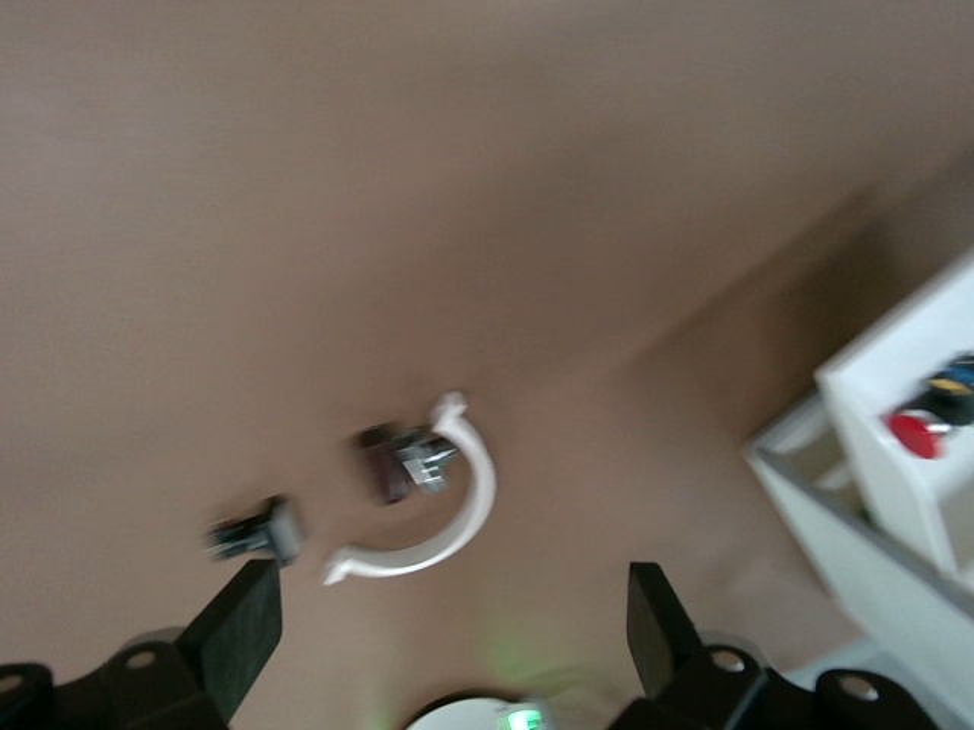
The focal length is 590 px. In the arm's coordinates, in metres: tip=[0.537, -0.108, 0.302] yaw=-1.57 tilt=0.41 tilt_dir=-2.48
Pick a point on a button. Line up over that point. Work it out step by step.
Button: at (915, 434)
Going straight down, the gripper lands at: (369, 299)
Offset right in the image ≈ 0.351 m
Offset up in the image ≈ -0.082 m
Image right, in the arm's axes = (cos(yaw), sin(yaw)) = (cos(-1.57), sin(-1.57)) = (0.001, -1.000)
Image up, in the arm's axes = (-sin(yaw), cos(yaw)) = (1.000, 0.001)
Move = offset right × image right + offset up × image up = 0.351 × (0.001, -1.000) + (-0.082) × (1.000, 0.001) = (-0.082, -0.351) m
New position = tip + move = (0.537, -0.108) + (-0.082, -0.351) = (0.455, -0.459) m
Distance to move = √((-0.082)² + (-0.351)²) = 0.360 m
Lined up already (within 0.02 m)? 0.360 ≥ 0.02, so no
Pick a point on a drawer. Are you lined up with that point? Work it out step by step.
Drawer: at (874, 457)
Going straight down, the gripper lands at: (369, 299)
Offset right in the image ≈ 0.332 m
Offset up in the image ≈ -0.102 m
Image right, in the arm's axes = (cos(yaw), sin(yaw)) = (cos(-1.57), sin(-1.57)) = (0.001, -1.000)
Image up, in the arm's axes = (-sin(yaw), cos(yaw)) = (1.000, 0.001)
Move = offset right × image right + offset up × image up = 0.332 × (0.001, -1.000) + (-0.102) × (1.000, 0.001) = (-0.102, -0.332) m
New position = tip + move = (0.537, -0.108) + (-0.102, -0.332) = (0.435, -0.440) m
Distance to move = √((-0.102)² + (-0.332)²) = 0.347 m
Lined up (within 0.02 m)? 0.347 ≥ 0.02, so no
